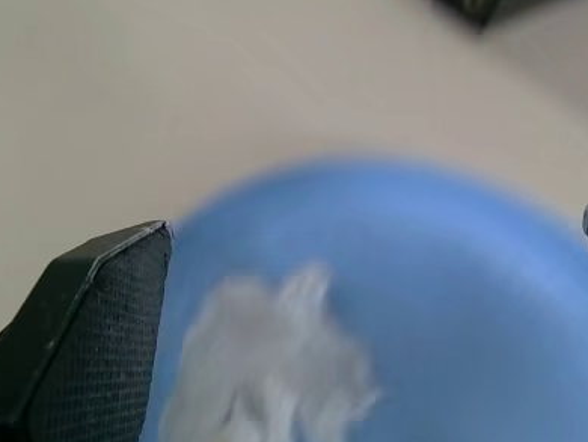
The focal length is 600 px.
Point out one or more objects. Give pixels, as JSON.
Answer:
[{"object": "blue plate", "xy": [478, 338]}]

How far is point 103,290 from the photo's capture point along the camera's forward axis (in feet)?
0.244

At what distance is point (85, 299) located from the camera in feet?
0.228

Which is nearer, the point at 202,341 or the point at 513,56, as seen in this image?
the point at 202,341

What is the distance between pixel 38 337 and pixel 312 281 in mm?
134

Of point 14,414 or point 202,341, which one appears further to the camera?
point 202,341

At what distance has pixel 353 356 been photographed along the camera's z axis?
17.9cm

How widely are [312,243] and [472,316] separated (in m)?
0.060

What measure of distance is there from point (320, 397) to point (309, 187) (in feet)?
0.246

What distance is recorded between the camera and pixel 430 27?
339 millimetres

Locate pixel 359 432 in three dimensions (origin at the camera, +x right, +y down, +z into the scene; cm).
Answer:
(1.8, 5.7, 16.3)

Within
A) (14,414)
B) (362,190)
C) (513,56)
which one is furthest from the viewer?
(513,56)

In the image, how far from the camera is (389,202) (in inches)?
8.75

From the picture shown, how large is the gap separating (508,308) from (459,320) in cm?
2.2

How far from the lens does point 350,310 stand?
0.627 feet

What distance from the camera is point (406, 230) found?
219mm

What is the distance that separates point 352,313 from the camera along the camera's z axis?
19.0cm

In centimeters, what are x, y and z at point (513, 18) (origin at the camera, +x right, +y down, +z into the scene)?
(14.2, -13.0, 37.3)
